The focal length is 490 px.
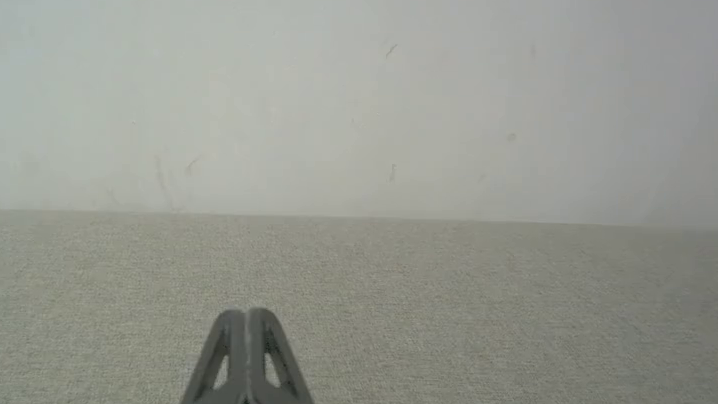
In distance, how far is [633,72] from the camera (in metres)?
0.601

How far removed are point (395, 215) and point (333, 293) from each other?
31.6cm

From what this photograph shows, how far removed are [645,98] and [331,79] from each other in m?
0.352

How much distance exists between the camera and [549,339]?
308 millimetres

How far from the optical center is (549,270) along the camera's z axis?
39.2 cm

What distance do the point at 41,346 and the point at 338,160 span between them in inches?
15.50

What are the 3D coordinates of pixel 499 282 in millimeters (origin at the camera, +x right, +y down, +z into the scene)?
(95, 57, 363)

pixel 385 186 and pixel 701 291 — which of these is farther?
pixel 385 186

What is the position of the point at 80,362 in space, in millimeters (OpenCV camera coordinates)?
(-144, 84, 230)

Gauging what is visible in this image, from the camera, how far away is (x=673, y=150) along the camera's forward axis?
0.660m

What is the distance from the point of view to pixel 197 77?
506 millimetres

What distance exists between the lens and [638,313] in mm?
352

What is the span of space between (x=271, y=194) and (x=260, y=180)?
0.023 meters

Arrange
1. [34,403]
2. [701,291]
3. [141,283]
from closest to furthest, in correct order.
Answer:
[34,403] → [141,283] → [701,291]

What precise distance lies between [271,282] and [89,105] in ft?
1.070

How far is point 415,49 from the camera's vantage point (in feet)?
1.773

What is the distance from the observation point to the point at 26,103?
0.480m

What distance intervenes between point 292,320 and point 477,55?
382 mm

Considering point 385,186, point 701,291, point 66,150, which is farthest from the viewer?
point 385,186

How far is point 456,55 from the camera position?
1.813 feet

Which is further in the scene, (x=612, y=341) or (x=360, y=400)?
(x=612, y=341)

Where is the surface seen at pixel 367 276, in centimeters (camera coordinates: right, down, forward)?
(0.5, 5.2, 34.5)

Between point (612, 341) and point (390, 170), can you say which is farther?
point (390, 170)
